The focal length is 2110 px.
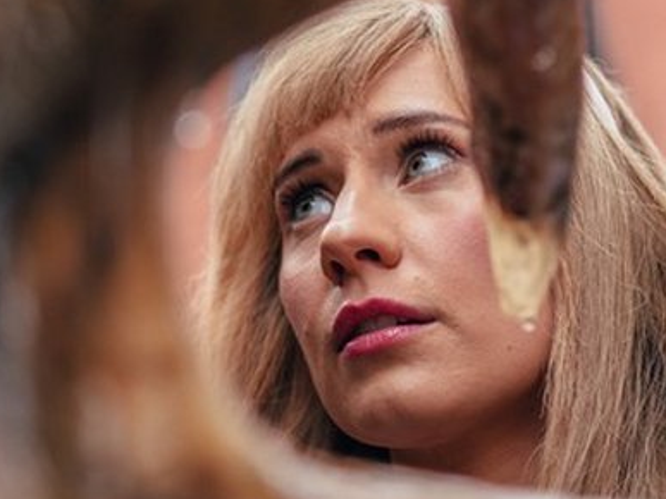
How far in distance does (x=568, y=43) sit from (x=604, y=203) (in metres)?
1.58

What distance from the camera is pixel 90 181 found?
83cm

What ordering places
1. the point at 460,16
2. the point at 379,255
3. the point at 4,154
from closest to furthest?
1. the point at 4,154
2. the point at 460,16
3. the point at 379,255

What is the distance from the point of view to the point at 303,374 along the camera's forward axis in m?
2.81

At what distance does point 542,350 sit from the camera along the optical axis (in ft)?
8.23

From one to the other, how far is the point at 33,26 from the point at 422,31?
1.76 metres

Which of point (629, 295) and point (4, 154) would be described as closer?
point (4, 154)

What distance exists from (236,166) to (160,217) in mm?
1886

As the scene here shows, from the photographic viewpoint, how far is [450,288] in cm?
236

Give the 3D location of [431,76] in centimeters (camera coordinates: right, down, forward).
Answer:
(11, -20, 246)

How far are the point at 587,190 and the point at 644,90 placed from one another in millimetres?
18116

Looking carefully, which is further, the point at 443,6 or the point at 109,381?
the point at 443,6

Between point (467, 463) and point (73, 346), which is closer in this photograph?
point (73, 346)

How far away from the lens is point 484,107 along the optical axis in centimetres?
103

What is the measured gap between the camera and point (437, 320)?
237 centimetres

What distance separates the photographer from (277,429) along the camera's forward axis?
282cm

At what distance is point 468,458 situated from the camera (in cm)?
257

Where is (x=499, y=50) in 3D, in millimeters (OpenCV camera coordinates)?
(79, -94, 1009)

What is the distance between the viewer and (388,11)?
2543 mm

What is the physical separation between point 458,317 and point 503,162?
1344 mm

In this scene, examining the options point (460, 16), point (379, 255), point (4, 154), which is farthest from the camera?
point (379, 255)

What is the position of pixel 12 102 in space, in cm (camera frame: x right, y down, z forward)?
(-12, -5, 78)

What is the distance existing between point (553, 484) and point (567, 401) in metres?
0.11
